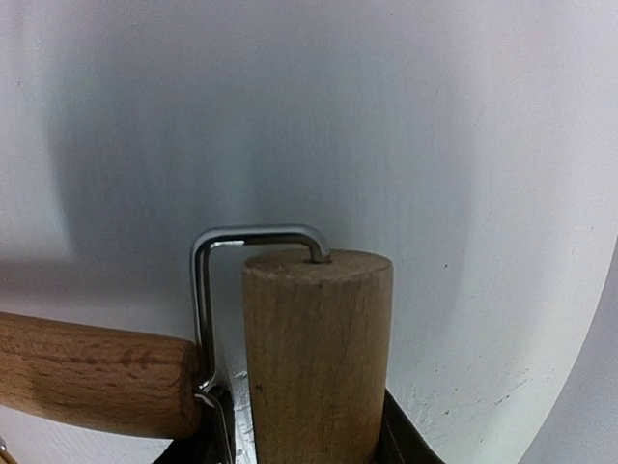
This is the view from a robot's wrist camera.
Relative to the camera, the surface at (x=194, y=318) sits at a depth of 80 millimetres.
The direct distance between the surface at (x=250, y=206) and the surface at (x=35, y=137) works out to 58 millimetres.
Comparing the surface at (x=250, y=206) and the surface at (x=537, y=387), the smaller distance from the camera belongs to the surface at (x=250, y=206).
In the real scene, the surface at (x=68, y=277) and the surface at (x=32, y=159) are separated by 33 millimetres, point to point.
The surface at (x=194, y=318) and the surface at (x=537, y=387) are 156 millimetres apart.
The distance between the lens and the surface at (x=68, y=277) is 74 millimetres.
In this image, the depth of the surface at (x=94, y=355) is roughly 60 millimetres.
